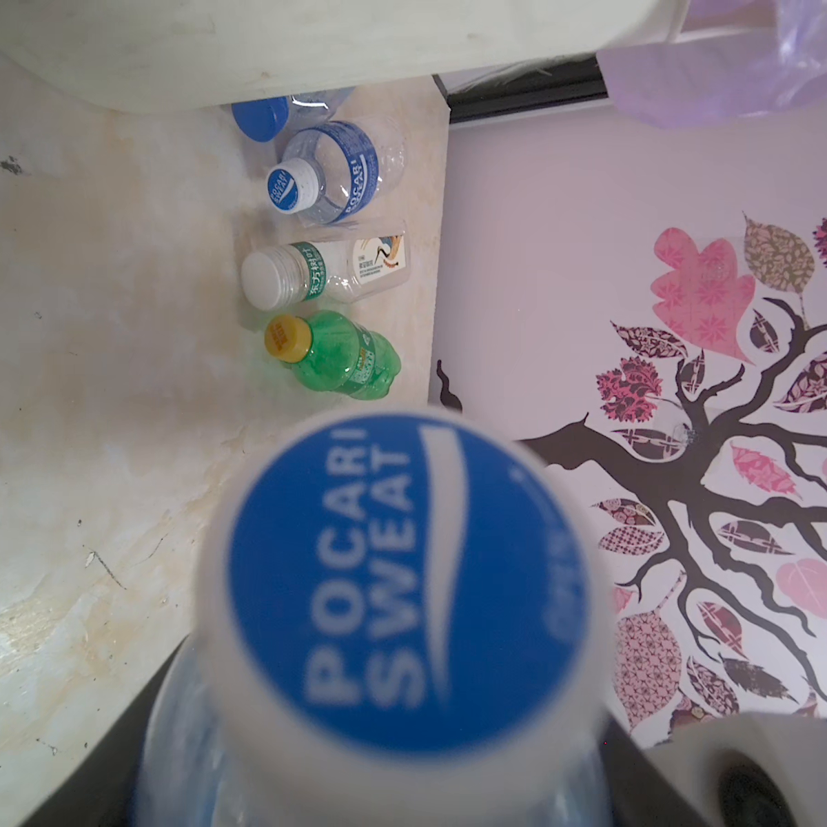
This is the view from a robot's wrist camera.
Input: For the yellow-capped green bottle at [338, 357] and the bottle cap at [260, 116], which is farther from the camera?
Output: It would be the yellow-capped green bottle.
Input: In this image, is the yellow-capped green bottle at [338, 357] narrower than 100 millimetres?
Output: yes
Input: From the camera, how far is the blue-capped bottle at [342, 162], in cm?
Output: About 32.5 centimetres.
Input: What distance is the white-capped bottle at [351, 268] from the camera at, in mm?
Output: 355 millimetres.
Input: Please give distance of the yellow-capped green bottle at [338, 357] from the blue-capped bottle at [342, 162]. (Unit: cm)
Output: Straight line: 12.9 centimetres.
